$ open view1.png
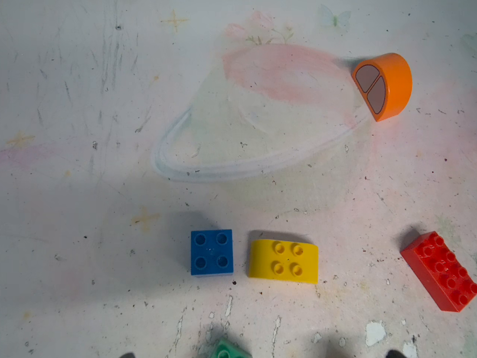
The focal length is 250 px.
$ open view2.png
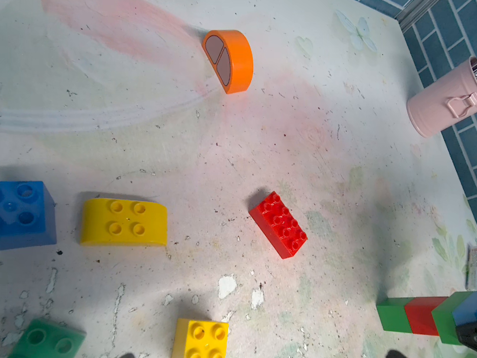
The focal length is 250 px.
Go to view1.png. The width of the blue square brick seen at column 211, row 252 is 3.1 cm.
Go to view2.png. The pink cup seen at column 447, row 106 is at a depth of 48.7 cm.
